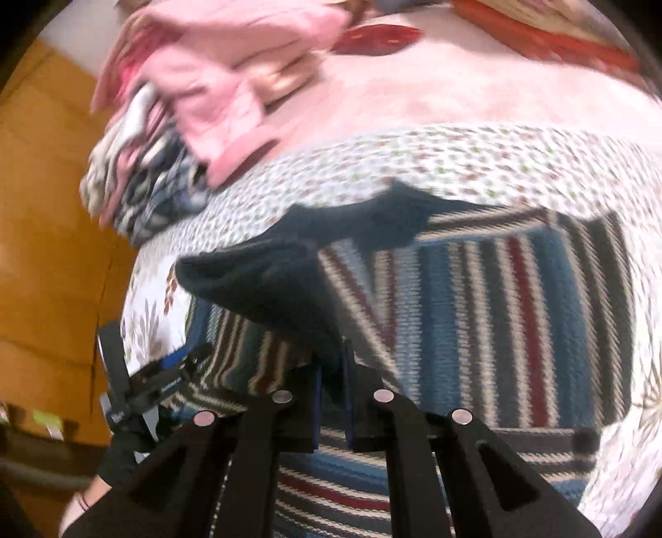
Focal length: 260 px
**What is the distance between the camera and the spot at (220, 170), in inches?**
15.1 inches

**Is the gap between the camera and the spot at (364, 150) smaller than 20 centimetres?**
no

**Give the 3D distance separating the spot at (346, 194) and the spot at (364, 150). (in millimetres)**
75 millimetres

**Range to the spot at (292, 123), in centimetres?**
41.7 centimetres

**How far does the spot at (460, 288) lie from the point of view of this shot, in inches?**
7.0 inches

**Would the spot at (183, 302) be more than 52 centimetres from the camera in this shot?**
no

